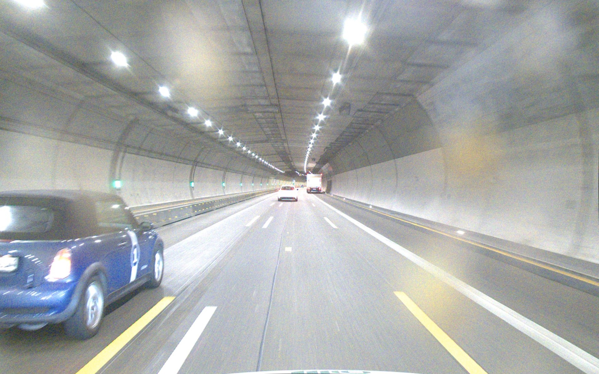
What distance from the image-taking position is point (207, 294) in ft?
22.9

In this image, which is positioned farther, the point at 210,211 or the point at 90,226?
the point at 210,211

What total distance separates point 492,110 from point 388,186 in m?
18.6

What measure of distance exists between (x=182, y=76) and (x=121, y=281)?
13108 millimetres

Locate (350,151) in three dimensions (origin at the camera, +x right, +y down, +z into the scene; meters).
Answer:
(4.39, -2.92, 47.73)

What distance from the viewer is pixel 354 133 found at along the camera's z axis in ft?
119

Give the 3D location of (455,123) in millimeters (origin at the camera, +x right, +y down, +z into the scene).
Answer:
(5468, -2078, 18164)

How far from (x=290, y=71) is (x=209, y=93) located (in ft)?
16.4

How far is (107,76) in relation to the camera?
1704 cm

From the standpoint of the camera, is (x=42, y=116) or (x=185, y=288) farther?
(x=42, y=116)

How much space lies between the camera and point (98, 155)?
24.3 meters

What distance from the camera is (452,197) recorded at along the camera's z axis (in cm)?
1968

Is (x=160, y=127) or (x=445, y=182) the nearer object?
(x=445, y=182)

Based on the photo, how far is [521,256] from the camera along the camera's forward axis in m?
11.0

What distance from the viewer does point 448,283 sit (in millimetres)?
7986

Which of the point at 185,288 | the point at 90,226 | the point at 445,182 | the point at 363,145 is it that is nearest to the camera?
the point at 90,226

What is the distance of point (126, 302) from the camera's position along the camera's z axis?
20.1ft

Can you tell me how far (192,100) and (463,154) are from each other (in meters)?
11.9

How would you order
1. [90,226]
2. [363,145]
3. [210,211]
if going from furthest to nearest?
[363,145]
[210,211]
[90,226]

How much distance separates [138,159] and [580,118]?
82.8 ft

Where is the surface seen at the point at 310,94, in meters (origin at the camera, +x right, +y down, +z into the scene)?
(0.27, -3.69, 21.71)

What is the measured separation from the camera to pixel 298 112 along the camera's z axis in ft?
89.1

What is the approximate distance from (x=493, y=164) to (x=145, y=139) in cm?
2112
